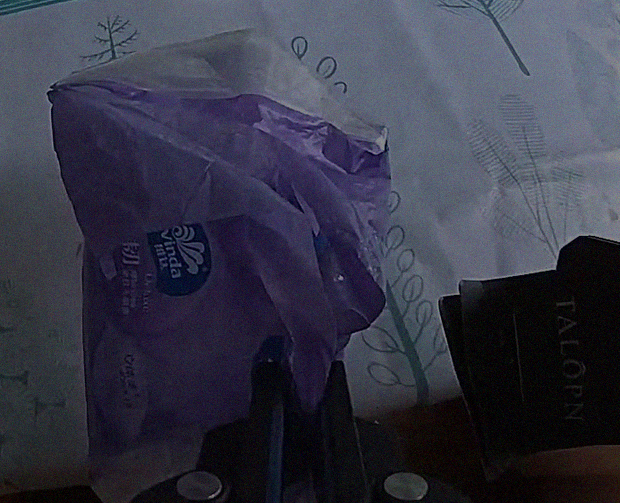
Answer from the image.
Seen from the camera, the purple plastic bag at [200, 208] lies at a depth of 0.111 m.
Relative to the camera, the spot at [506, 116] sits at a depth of 0.268 m.
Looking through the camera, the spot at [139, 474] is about 0.127 m away.
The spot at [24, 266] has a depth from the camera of 0.196 m.
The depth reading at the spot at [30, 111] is 0.217 m.
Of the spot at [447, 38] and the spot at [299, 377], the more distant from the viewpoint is the spot at [447, 38].
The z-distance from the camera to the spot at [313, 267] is 0.110 m.
